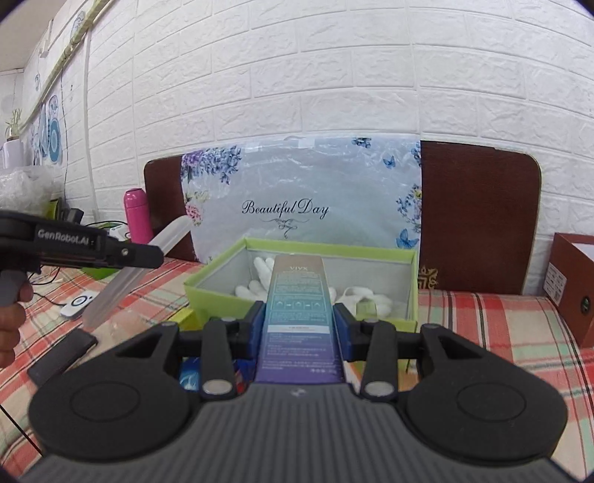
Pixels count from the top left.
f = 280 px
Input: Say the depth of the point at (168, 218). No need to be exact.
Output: roughly 64 centimeters
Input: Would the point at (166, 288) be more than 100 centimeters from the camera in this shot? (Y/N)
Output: N
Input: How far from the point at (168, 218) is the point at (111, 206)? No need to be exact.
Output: roughly 34 centimeters
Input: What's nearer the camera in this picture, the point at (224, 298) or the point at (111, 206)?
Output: the point at (224, 298)
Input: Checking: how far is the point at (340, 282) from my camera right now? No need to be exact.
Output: roughly 42 centimeters
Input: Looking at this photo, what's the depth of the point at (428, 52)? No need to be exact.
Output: roughly 33 centimeters
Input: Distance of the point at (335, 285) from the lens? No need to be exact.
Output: roughly 42 centimeters
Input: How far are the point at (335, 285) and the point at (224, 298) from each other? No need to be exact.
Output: roughly 18 centimeters
